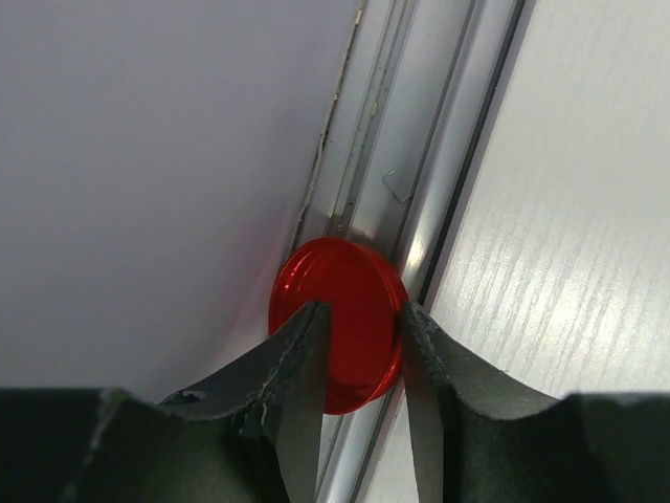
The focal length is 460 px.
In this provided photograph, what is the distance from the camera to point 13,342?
0.696 ft

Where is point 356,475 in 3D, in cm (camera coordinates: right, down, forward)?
(0.8, 8.3, 16.8)

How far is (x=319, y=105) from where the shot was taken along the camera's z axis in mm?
180

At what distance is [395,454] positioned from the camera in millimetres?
158

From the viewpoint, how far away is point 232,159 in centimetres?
18.7

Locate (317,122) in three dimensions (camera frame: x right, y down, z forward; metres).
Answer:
(-0.006, -0.051, 0.181)

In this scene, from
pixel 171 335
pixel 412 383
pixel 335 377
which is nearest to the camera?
pixel 412 383

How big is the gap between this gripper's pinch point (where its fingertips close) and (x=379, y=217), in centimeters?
4.9

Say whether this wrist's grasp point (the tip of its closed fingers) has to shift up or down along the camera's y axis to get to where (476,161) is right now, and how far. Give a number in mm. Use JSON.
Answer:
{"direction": "up", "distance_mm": 49}

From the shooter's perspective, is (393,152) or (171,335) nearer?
(393,152)

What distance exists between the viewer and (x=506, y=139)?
137 mm

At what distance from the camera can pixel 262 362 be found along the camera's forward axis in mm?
94

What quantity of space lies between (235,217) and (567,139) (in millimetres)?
127

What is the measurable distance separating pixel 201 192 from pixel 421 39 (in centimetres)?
10.5

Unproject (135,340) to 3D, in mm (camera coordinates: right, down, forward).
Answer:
(-87, 39, 204)

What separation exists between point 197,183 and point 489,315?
0.12 m

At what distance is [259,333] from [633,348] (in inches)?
5.58

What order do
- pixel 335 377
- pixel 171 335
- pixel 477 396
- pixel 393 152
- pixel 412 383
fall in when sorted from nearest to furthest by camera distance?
pixel 477 396, pixel 412 383, pixel 335 377, pixel 393 152, pixel 171 335

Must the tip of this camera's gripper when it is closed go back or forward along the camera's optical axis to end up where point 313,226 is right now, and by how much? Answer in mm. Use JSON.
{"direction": "forward", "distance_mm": 41}

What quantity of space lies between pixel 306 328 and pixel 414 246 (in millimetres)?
57

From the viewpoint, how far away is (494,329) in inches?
5.78

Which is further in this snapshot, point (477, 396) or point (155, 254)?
point (155, 254)

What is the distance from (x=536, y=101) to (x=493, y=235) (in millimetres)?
43

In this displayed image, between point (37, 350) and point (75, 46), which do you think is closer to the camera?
point (75, 46)

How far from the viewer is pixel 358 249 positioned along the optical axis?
155 mm

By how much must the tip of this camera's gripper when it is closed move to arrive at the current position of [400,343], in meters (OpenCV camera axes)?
(0.012, 0.010, 0.002)

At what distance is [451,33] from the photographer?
6.47 inches
